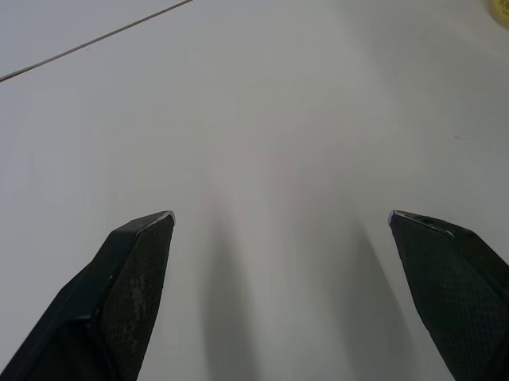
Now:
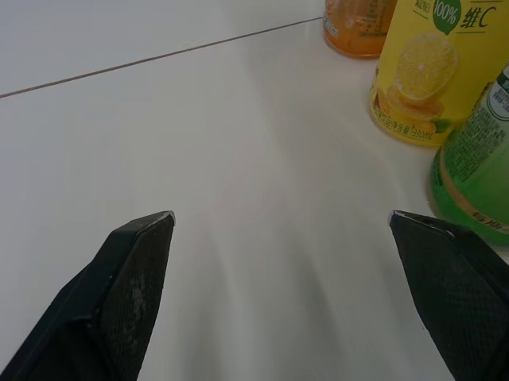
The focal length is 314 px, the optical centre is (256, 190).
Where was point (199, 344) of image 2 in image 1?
[232, 294]
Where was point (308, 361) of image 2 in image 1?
[347, 315]
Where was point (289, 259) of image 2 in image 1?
[327, 208]
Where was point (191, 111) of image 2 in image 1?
[224, 59]
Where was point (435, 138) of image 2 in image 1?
out of view
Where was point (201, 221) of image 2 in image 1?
[234, 172]
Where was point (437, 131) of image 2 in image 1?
out of view
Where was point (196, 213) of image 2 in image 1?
[229, 163]
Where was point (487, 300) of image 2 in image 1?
on the gripper
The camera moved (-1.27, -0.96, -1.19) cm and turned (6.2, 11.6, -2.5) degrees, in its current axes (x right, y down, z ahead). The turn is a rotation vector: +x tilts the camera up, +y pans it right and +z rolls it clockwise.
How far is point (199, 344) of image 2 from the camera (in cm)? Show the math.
In image 1: (232, 294)
Lens distortion: small
Corrected for the turn = (232, 294) rotated by (-6.2, -11.6, 2.5) degrees = (158, 336)
Shift in x = 158 − 199 = -41 px
Pixels from centre = 158 − 256 = -98 px
Depth = (focal length × move right − pixels from centre × move ahead) ÷ shift = (314 × (-1.27) − (-98) × (-1.19)) ÷ (-41) = (-398.78 − 116.62) ÷ (-41) = -515.4 ÷ (-41) = 12.6 cm
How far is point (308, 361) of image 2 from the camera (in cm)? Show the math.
In image 1: (347, 315)
Lens distortion: small
Corrected for the turn = (347, 315) rotated by (-6.2, -11.6, 2.5) degrees = (278, 354)
Shift in x = 278 − 308 = -30 px
Pixels from centre = 278 − 256 = 22 px
Depth = (focal length × move right − pixels from centre × move ahead) ÷ shift = (314 × (-1.27) − 22 × (-1.19)) ÷ (-30) = (-398.78 − (-26.18)) ÷ (-30) = -372.6 ÷ (-30) = 12.4 cm
